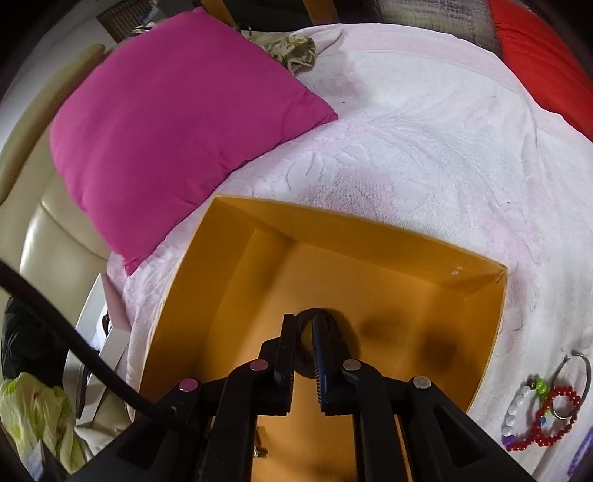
[INFO] the point at column 280, row 231 camera distance (cm): 18.5
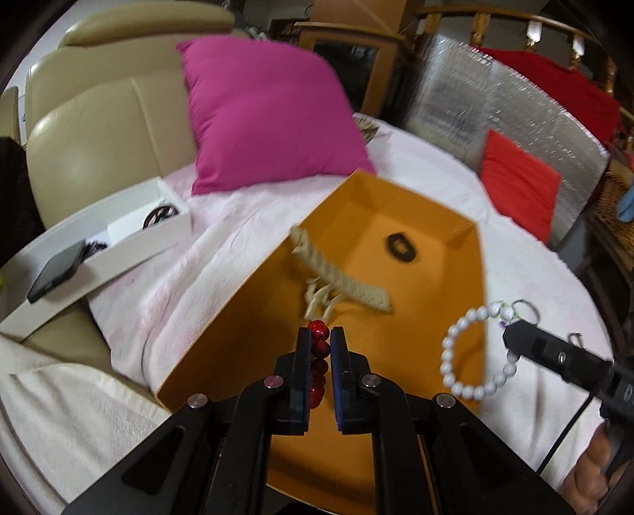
[INFO] the point at column 191, row 181 camera distance (cm): 34.8
